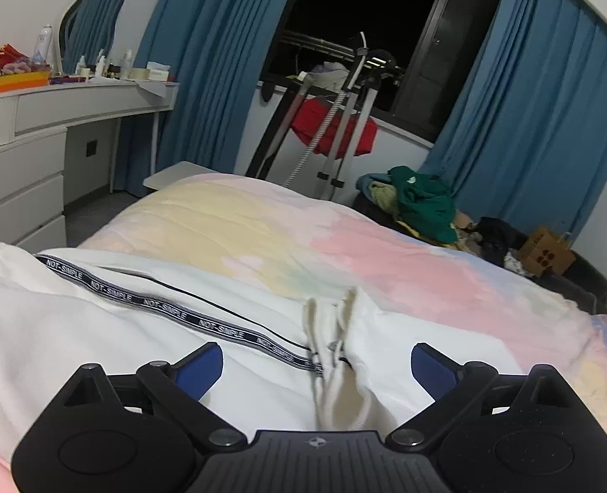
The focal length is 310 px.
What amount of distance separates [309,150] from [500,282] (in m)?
0.869

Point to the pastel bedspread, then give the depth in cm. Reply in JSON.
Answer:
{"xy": [357, 248], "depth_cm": 57.3}

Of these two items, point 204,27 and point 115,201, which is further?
point 115,201

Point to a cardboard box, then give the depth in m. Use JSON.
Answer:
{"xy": [545, 252], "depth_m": 1.584}

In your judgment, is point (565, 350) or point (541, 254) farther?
point (541, 254)

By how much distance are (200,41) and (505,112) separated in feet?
6.096

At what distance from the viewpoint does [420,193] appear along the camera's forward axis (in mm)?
1436

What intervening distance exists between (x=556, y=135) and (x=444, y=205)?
1.084m

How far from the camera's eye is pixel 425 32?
4.960 ft

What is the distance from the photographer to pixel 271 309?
34.7 centimetres

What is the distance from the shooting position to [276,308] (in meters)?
0.353

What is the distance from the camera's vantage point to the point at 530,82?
1359mm

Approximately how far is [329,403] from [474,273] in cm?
55.9

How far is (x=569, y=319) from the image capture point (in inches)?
26.06

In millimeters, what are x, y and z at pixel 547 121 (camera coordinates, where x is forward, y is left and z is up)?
(1427, -1526, 839)

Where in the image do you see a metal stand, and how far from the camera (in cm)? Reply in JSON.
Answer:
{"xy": [348, 101], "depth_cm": 123.4}

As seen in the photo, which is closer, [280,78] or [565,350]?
[565,350]

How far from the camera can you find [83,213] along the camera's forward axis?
1557mm

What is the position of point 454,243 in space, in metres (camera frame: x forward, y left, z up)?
(1.399, -0.727, 0.026)

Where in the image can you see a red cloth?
[363, 144]

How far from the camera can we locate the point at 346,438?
0.187 feet

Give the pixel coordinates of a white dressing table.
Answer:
[63,109]
